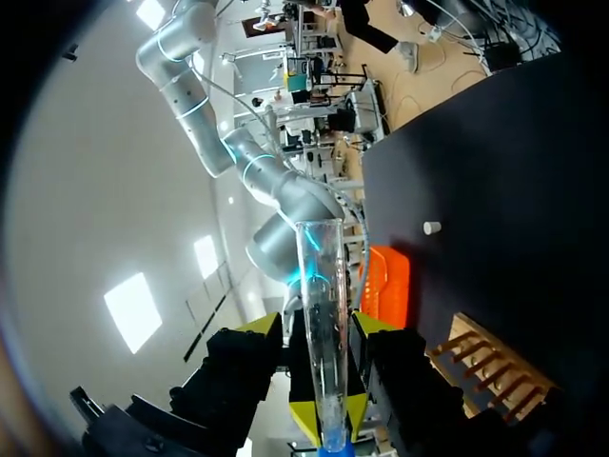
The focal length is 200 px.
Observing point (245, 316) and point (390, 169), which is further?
point (245, 316)

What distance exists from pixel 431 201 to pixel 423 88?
1.38 meters

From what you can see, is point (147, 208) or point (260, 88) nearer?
point (147, 208)

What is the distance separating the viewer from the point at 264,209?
5166 mm

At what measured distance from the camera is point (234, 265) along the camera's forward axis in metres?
3.98

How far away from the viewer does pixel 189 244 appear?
8.268 ft

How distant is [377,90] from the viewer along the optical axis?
171.6cm

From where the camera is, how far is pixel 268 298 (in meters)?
5.76

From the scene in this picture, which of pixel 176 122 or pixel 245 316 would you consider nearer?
pixel 176 122

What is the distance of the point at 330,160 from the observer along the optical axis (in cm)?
478.5

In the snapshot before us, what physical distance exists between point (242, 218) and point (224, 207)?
1207 millimetres

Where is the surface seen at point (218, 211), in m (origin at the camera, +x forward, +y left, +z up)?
(3.546, 1.838, 0.509)

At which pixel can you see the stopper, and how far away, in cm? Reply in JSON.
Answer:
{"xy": [431, 228], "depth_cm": 29.3}

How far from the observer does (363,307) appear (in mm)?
581

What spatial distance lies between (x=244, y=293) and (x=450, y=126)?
462.6cm

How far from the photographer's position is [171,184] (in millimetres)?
2131

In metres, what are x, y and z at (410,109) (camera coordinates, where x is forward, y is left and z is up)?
(1.280, -0.794, 1.069)

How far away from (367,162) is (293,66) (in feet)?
14.28

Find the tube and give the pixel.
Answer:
[322, 313]
